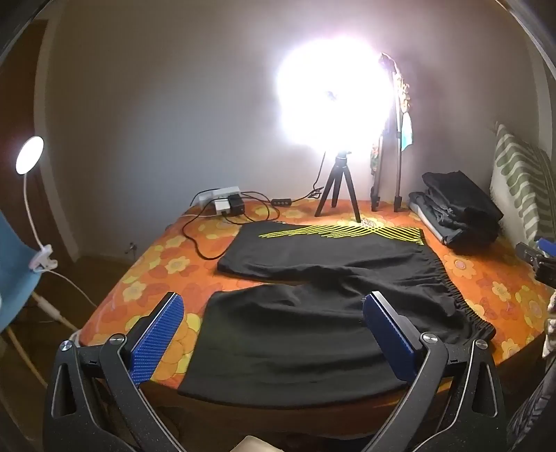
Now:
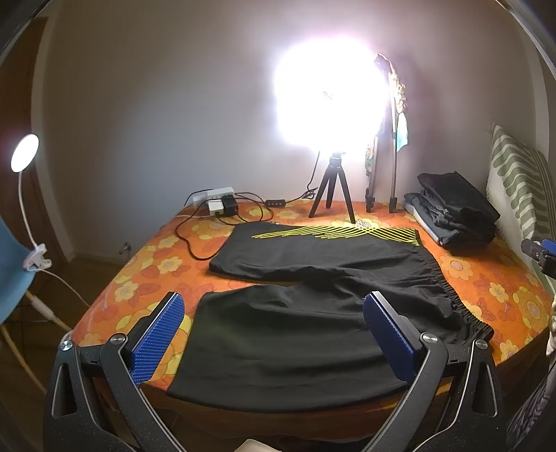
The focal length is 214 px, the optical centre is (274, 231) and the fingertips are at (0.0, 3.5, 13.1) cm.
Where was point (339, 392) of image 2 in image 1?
[346, 388]
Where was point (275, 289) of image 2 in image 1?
[283, 288]
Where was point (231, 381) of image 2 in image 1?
[241, 378]
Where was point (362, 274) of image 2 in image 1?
[368, 274]
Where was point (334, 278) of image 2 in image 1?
[341, 277]
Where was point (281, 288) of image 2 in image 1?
[289, 288]
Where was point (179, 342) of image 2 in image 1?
[188, 342]
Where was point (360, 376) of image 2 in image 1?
[366, 373]
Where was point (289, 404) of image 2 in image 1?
[298, 401]
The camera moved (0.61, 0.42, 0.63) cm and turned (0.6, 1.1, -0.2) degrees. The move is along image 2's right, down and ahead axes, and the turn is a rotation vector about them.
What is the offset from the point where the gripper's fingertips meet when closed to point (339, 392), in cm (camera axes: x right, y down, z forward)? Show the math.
Match in image 1: (346, 388)
Lens distortion: too large to triangulate
Estimated depth ≈ 18.8 cm
Right of the camera ≈ 7.5 cm
Down from the camera ≈ 18.6 cm
From the fingertips = (right, down, depth) − fingertips = (7.5, 18.6, 18.8) − (0.0, 3.5, 13.1) = (7.5, 15.1, 5.7) cm
Between the fingers? no
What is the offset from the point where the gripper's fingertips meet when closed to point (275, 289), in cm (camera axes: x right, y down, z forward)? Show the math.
Match in image 1: (283, 288)
Lens distortion: small
Corrected for the turn = (283, 288) rotated by (-0.6, -1.1, 0.2) degrees = (279, 290)
Parallax in x = 279 − 275 = 4 px, too small to triangulate
Estimated depth ≈ 32.4 cm
Right of the camera = (x − centre x) × depth ÷ focal length = (275 − 274) × 32.4 ÷ 214 = 0.2 cm
Down from the camera = (y − centre y) × depth ÷ focal length = (289 − 231) × 32.4 ÷ 214 = 8.8 cm
From the fingertips = (right, down, depth) − fingertips = (0.2, 8.8, 32.4) − (0.0, 3.5, 13.1) = (0.2, 5.3, 19.3) cm
Between the fingers? no
